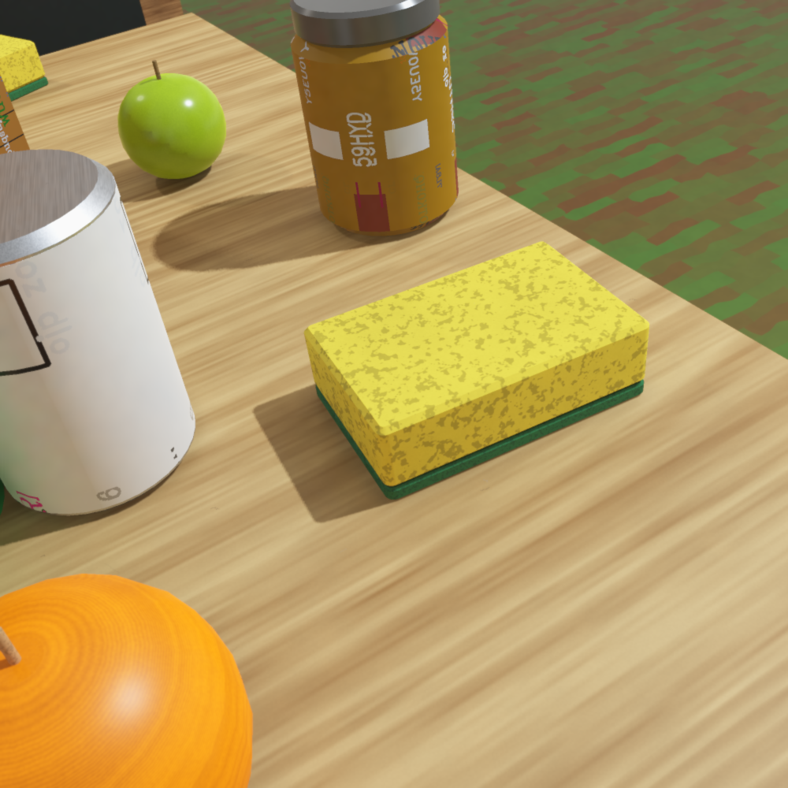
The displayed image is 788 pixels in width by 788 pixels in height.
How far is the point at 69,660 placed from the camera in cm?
18.6

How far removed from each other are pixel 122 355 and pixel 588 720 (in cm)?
18.1

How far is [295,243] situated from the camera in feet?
1.492

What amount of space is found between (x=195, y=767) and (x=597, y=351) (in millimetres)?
194

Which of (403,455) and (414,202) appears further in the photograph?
(414,202)

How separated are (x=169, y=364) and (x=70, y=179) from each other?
0.072 meters

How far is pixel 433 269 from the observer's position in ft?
1.384

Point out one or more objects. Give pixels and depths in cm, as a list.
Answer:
- can [80,343]: 27.9 cm

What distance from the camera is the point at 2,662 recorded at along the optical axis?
7.35 inches

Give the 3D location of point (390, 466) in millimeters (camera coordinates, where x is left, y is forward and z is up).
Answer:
(1, 301, -24)

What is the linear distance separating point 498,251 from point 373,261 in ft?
0.198

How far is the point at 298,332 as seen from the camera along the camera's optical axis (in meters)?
0.395

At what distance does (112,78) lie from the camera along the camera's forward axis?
668 millimetres

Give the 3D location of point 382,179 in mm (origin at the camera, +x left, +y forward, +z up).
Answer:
(5, 424, 101)

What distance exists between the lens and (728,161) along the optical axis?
7.601 feet

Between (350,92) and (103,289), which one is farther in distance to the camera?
(350,92)

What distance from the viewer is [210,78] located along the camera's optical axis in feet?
2.118

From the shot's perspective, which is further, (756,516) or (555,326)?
(555,326)
